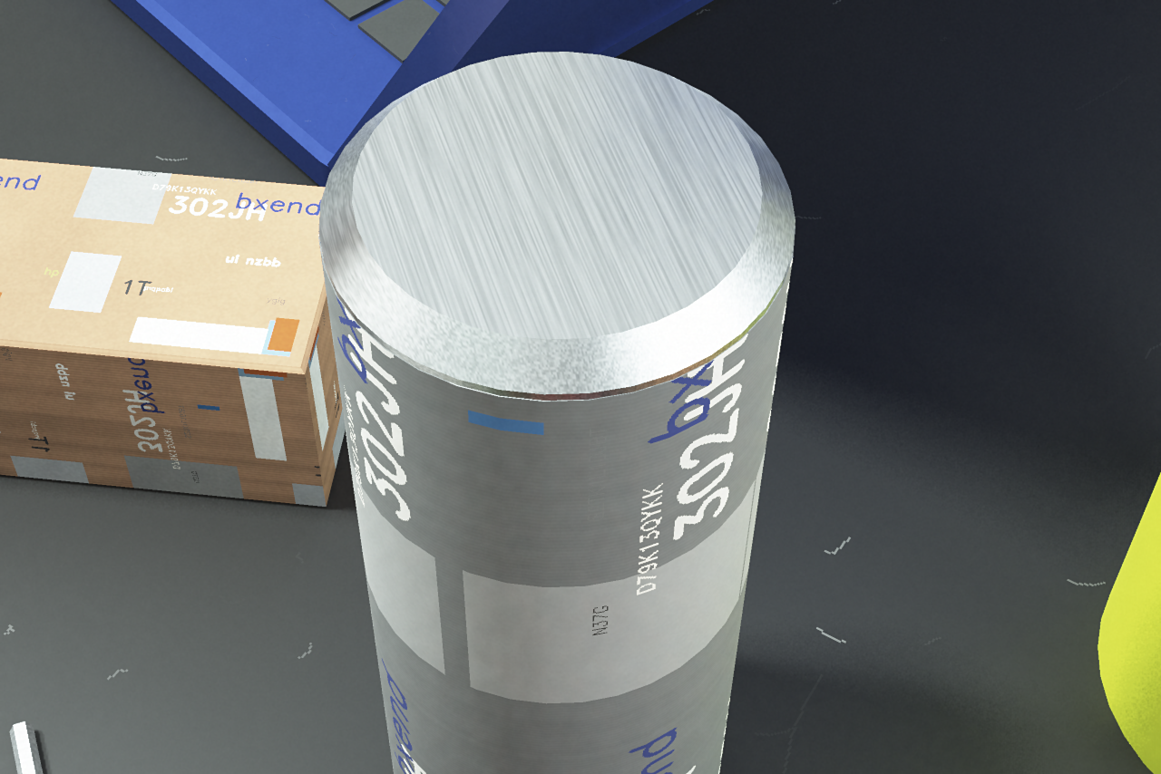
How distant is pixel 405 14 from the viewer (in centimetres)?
41.1

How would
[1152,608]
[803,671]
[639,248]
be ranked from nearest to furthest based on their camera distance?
[639,248] < [1152,608] < [803,671]

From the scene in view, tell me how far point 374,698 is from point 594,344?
143 mm

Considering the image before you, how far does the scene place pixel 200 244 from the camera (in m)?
0.329

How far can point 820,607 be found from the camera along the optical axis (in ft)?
1.076

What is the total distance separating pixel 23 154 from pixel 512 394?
0.243 m

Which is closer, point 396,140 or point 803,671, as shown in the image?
point 396,140

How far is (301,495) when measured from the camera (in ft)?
1.108

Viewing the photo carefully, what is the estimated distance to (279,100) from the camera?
1.292 ft

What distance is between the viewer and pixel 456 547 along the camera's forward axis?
0.707 ft

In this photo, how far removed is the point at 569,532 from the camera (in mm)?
209

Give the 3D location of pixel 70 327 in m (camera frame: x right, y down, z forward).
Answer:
(-0.087, -0.010, 0.316)

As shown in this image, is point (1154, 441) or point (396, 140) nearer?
point (396, 140)

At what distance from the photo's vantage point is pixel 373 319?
195 mm

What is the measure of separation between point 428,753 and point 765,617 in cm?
8.5

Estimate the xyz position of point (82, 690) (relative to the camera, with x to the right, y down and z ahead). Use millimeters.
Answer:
(-85, 52, 316)

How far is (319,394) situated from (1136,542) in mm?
140
